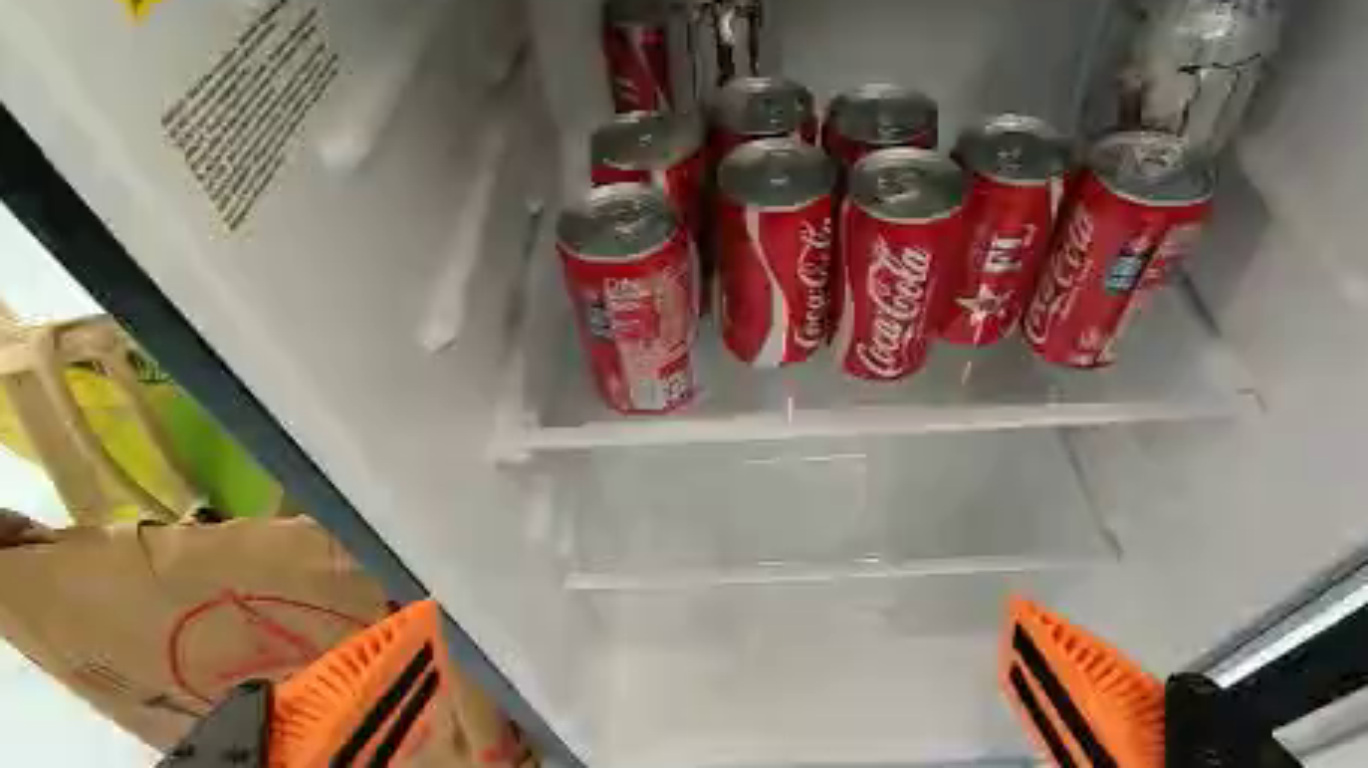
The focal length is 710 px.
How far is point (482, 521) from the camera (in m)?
0.351
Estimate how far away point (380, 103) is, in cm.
25.2
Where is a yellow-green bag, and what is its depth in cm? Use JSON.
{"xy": [67, 389], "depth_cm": 64.7}
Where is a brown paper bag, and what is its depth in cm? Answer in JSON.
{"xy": [144, 614], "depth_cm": 48.8}
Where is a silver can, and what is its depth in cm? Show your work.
Position in the image: (1196, 46)
Opposite edges: (1124, 20), (1265, 68)
Apparent size = sqrt((1265 - 1124)^2 + (68 - 20)^2) = 149 px
Real size: about 6.3 cm
Distance from the camera = focal length * real size / apparent size = 710 * 6.3 / 149 = 30.0 cm
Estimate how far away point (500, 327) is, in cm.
37.4
